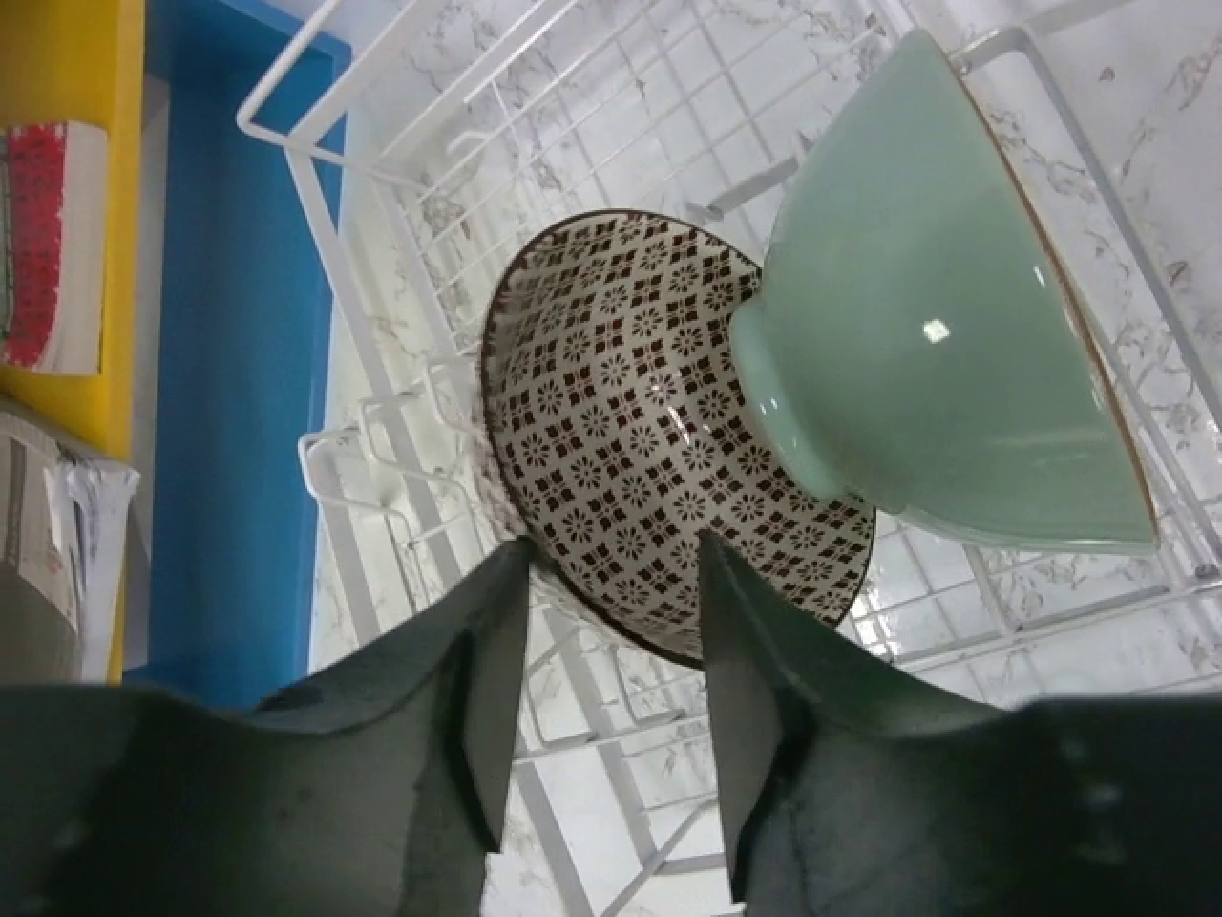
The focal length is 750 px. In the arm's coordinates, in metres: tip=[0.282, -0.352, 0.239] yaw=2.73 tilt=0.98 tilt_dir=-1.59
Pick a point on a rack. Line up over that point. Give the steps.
Rack: at (575, 106)
Going straight down, the gripper lands at: (863, 500)
Error right in the picture ≈ -0.152 m
Error up in the picture ≈ 0.214 m
Picture right, in the arm's axes = (cos(yaw), sin(yaw)) = (cos(2.73), sin(2.73)) = (-0.916, 0.400)
Picture up, in the arm's axes = (-sin(yaw), cos(yaw)) = (-0.400, -0.916)
Move = error right × picture right + error up × picture up = -0.152 × (-0.916, 0.400) + 0.214 × (-0.400, -0.916) = (0.054, -0.257) m
Goal = tip + move = (0.282, -0.352) + (0.054, -0.257) = (0.336, -0.609) m
Length of the move = √(0.054² + (-0.257)²) = 0.263 m
Lined up to begin with (within 0.02 m)? 0.263 ≥ 0.02, so no
